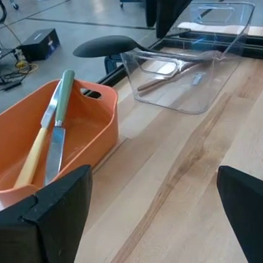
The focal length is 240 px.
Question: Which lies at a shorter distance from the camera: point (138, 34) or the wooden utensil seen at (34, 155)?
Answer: the wooden utensil seen at (34, 155)

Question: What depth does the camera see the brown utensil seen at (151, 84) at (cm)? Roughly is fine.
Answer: 41 centimetres

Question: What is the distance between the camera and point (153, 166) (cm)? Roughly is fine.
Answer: 33 centimetres

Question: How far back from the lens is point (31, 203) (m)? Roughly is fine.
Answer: 0.07 metres

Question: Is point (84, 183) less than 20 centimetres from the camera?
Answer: yes

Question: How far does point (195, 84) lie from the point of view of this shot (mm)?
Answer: 378 millimetres

